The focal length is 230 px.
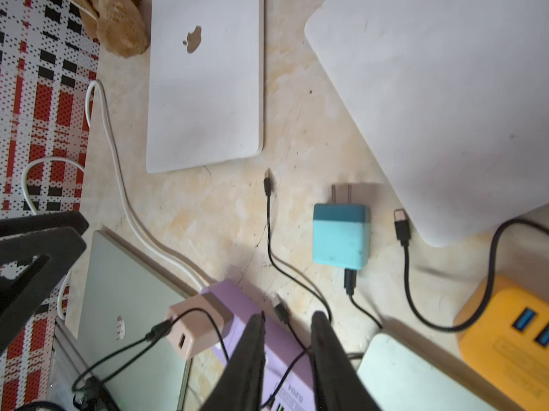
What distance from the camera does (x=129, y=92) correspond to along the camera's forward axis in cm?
42.7

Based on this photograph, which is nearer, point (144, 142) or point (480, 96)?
point (480, 96)

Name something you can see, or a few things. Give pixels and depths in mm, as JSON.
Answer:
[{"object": "pink charger", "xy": [196, 324], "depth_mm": 195}, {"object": "teal charger", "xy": [341, 234], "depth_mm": 173}, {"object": "purple power strip", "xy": [238, 302], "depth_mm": 236}]

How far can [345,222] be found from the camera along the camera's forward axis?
0.171 metres

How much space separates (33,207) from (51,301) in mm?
213

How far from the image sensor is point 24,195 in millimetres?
502

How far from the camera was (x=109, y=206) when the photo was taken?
0.449 m

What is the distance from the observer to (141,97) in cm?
40.3

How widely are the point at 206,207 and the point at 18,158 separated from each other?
0.475 meters

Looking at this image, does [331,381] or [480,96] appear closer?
[331,381]

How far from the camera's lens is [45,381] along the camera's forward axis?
59.2 centimetres

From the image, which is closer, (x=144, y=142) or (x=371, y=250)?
(x=371, y=250)

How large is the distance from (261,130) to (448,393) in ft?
0.799

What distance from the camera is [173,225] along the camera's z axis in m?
0.336

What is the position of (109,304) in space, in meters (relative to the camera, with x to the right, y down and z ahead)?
(-0.279, 0.157, 0.408)

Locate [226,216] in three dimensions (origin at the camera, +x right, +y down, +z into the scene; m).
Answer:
(-0.055, 0.012, 0.276)

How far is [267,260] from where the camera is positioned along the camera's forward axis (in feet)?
0.794

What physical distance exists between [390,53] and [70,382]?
773 mm
